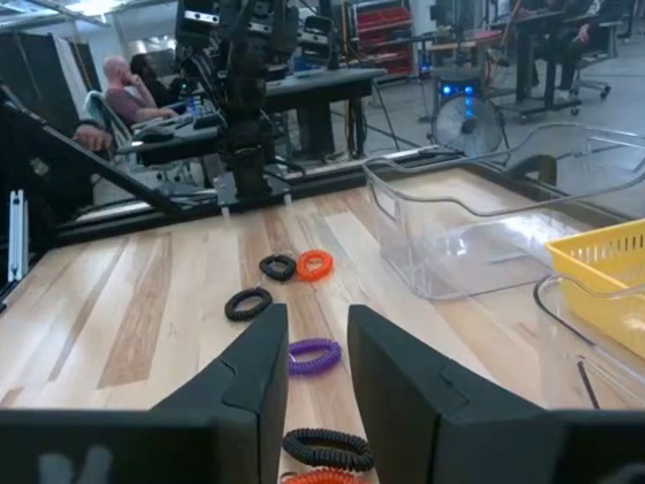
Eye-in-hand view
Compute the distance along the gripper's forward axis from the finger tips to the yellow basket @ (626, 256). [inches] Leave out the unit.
9.7

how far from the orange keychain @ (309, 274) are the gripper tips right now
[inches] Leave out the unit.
14.7

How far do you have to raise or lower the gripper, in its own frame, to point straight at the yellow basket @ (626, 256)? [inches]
3.2 down

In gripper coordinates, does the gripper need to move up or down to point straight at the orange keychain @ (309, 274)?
down

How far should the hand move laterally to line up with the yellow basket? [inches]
11.1 to the right

